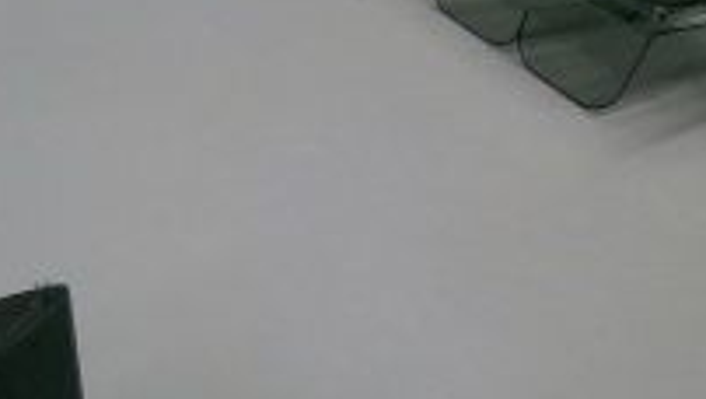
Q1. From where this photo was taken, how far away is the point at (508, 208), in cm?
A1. The estimated depth of the point at (508, 208) from the camera is 27.7 centimeters.

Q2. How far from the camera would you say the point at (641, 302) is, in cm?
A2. The camera is separated from the point at (641, 302) by 25.4 centimeters.

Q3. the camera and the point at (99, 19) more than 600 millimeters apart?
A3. no

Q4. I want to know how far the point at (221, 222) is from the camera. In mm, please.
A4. The z-distance from the camera to the point at (221, 222) is 230 millimeters.

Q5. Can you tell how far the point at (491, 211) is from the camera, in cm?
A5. Relative to the camera, the point at (491, 211) sits at a depth of 27.2 centimeters.

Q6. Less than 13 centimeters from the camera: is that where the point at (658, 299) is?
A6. no

